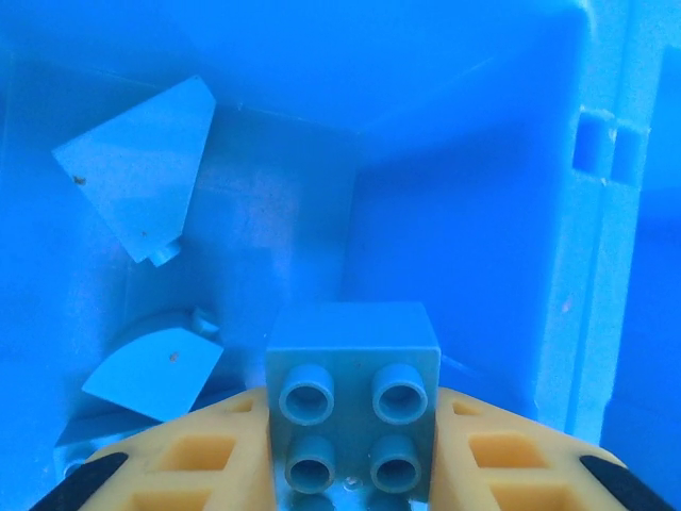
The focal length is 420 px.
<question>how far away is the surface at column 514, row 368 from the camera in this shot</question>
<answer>0.087m</answer>
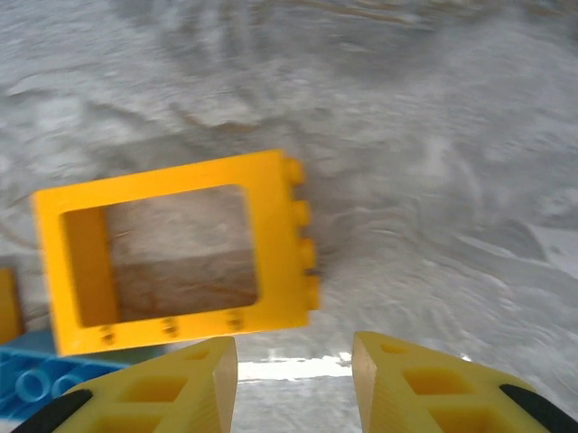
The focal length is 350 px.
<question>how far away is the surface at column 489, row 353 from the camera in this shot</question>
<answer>0.151m</answer>
